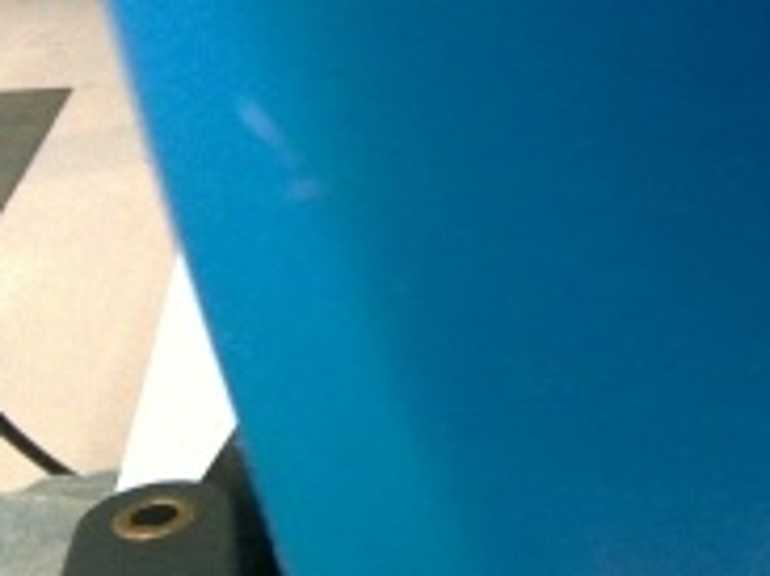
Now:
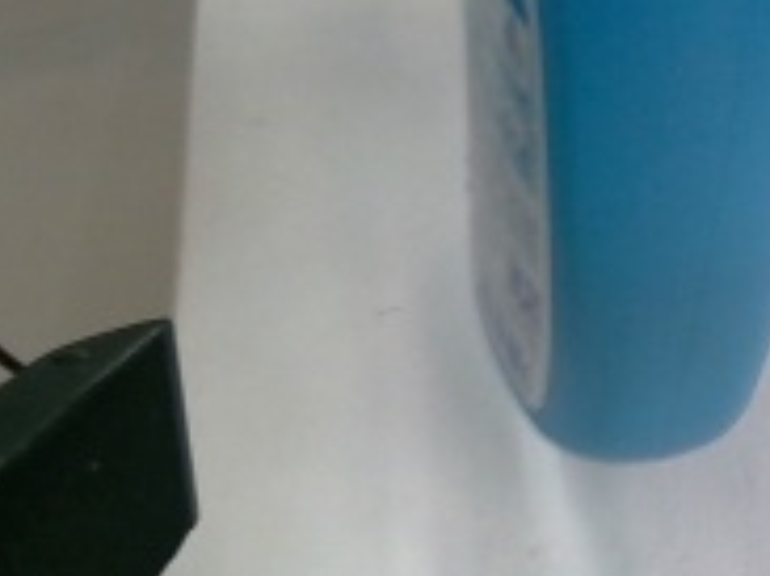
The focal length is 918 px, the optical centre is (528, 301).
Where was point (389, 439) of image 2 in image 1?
out of view
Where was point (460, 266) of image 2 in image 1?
hidden
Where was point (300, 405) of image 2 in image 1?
out of view
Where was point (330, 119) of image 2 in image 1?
hidden
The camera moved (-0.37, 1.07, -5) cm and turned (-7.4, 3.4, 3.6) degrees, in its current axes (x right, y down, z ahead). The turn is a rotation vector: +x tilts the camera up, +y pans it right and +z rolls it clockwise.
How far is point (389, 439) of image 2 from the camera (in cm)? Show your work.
In image 1: out of view, so can't triangulate
Depth ≈ 23.6 cm
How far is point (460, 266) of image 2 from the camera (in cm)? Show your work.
In image 1: hidden, so can't triangulate
Depth ≈ 26.9 cm
